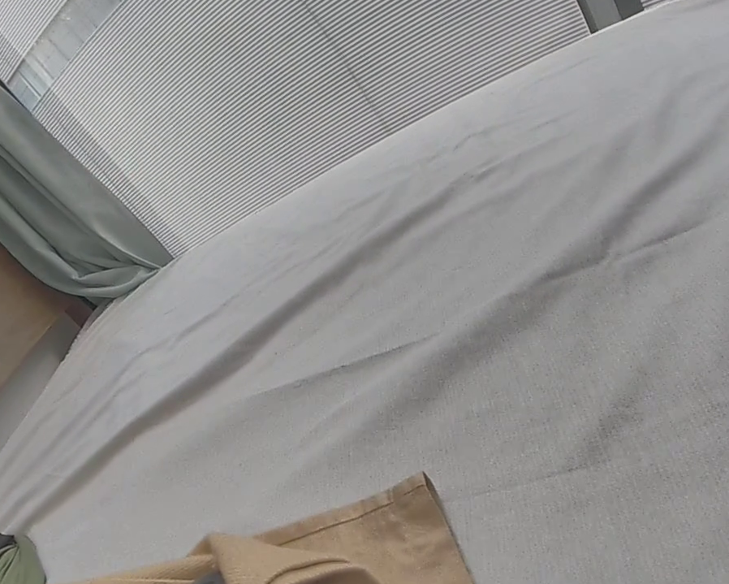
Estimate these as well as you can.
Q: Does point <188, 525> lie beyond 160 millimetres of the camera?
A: yep
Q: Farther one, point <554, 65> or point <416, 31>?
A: point <416, 31>
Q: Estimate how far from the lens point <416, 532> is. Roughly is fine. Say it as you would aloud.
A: two hundred eleven millimetres
